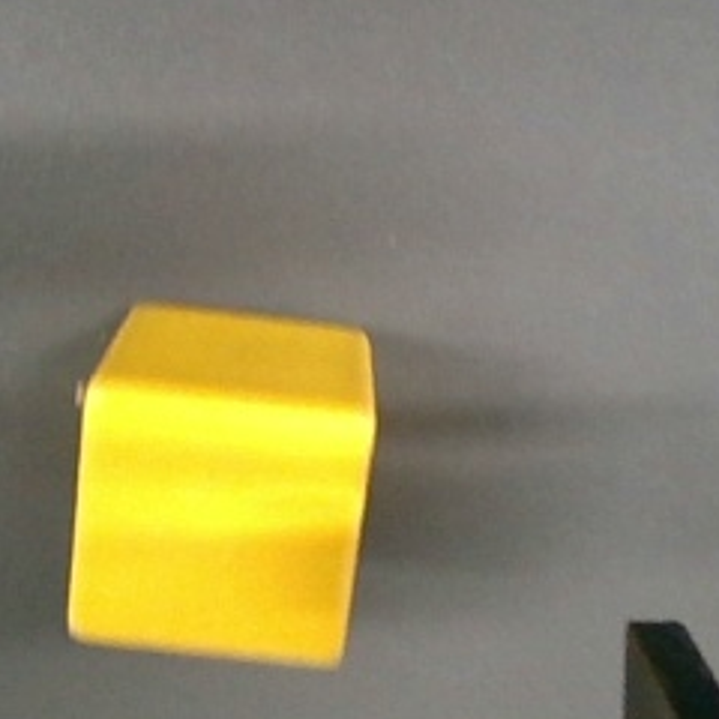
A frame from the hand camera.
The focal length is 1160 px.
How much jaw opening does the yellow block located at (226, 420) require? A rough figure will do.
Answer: It's about 0.05m across.
